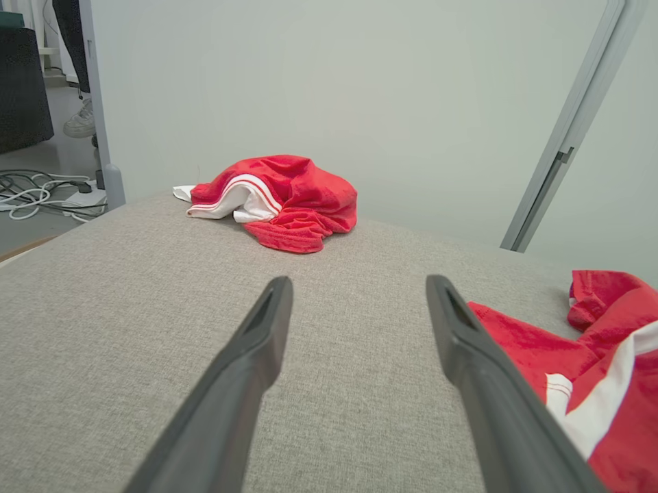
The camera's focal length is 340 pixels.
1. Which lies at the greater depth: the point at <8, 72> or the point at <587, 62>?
The point at <8, 72>
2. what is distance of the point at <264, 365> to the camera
3 inches
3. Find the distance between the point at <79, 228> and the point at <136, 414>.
11 inches
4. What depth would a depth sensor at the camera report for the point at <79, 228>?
16 inches
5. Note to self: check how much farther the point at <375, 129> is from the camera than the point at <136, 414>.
21 inches
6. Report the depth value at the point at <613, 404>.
8 inches
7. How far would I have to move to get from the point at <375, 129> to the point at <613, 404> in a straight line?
25 inches
